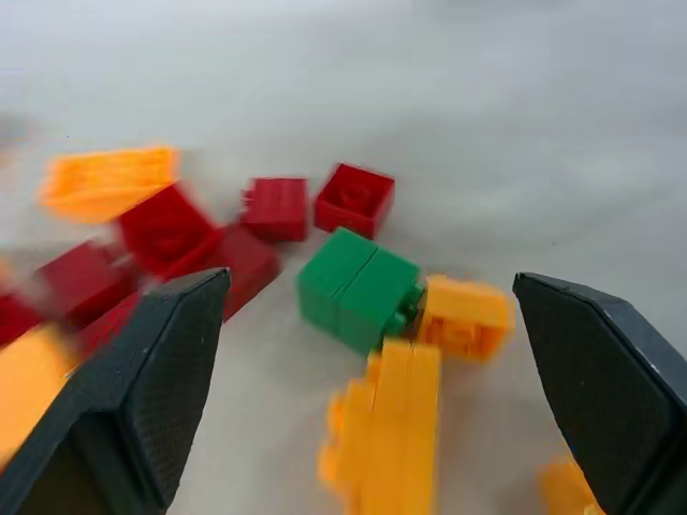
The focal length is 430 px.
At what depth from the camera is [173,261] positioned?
171 millimetres

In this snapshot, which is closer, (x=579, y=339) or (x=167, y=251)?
(x=579, y=339)

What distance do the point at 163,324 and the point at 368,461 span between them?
0.078m

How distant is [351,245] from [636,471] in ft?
0.393

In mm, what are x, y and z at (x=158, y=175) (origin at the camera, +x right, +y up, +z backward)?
(-89, 41, -203)

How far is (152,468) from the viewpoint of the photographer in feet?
0.207

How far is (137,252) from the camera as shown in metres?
0.169

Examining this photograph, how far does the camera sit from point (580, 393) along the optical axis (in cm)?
7.5

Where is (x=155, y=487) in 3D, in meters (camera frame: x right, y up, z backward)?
(-0.029, -0.036, -0.065)

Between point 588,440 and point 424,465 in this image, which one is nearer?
point 588,440

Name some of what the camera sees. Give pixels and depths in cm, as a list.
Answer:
- green block [356,285]: 15.8 cm

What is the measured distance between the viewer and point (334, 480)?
0.119 meters

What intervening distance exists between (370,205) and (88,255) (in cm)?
12.3

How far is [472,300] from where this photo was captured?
153mm

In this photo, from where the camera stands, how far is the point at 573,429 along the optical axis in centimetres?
7.8

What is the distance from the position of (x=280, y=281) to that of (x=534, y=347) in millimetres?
123

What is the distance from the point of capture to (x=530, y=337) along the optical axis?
9.7 cm
